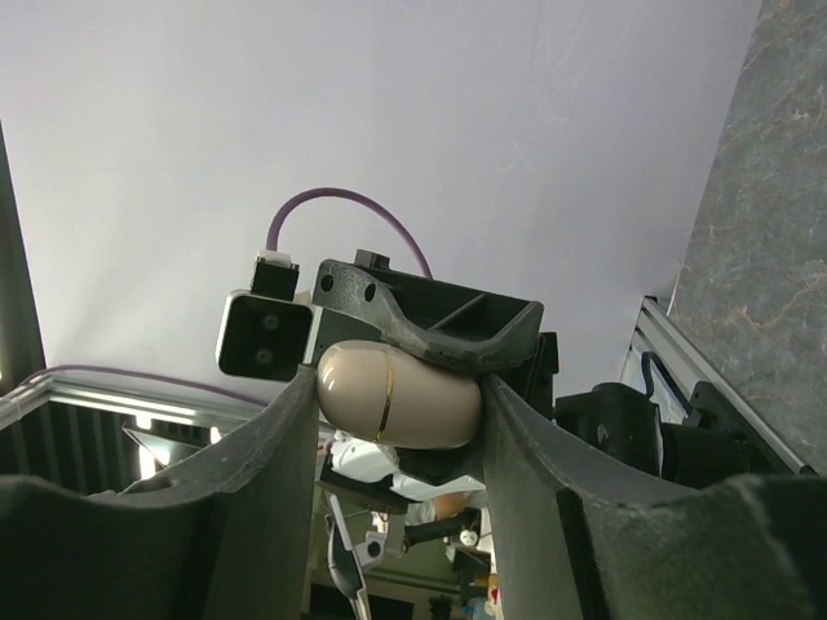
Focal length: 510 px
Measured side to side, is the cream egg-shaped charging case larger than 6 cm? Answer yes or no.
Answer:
No.
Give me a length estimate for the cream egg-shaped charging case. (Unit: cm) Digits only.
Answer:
4.3
